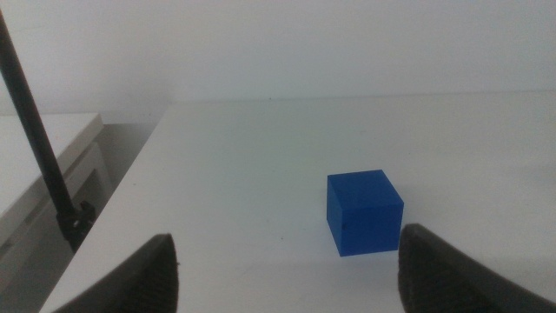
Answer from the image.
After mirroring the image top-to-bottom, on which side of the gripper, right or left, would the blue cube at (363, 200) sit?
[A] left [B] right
B
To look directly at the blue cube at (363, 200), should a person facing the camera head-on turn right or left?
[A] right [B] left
B
